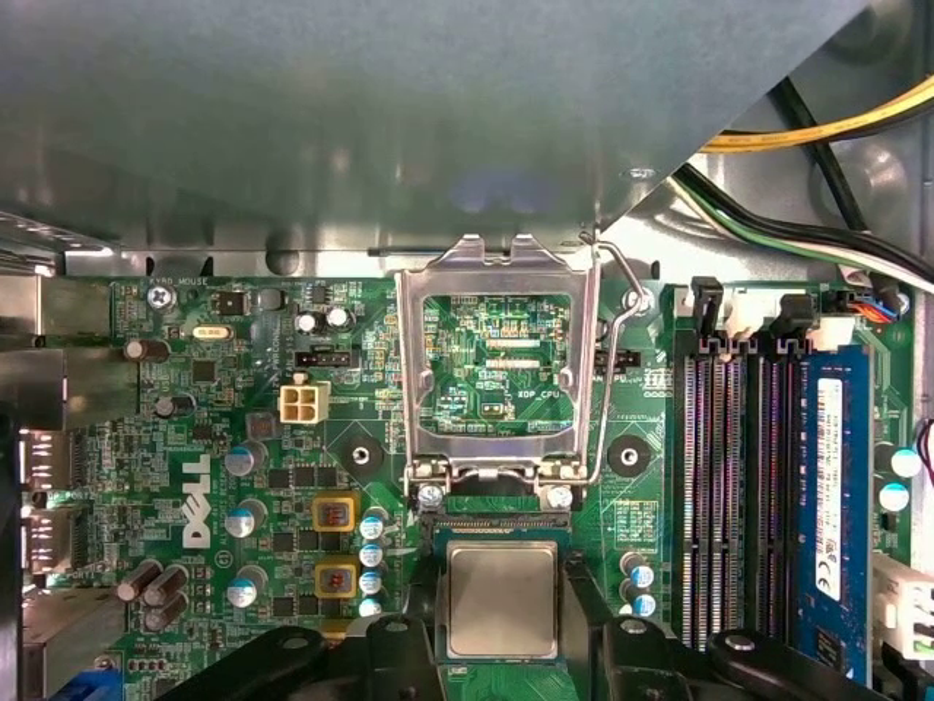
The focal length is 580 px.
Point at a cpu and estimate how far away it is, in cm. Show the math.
Pixel: (499, 605)
Edge pixels: (500, 541), (500, 660)
Span in pixels = 660 − 541 = 119 px
True span ≈ 3.3 cm
Depth = focal length × true span ÷ span in pixels = 580 × 3.3 ÷ 119 = 16.1 cm
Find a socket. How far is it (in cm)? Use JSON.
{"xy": [496, 520], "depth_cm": 15.8}
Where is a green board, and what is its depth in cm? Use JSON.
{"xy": [642, 527], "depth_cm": 16.2}
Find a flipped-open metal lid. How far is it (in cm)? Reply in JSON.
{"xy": [416, 367], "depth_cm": 14.8}
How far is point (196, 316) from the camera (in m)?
0.161
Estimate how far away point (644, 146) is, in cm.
8.1
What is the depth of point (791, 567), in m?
0.155
